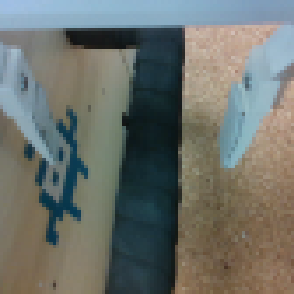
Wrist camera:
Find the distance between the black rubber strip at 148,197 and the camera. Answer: Estimated at 16.1 cm.
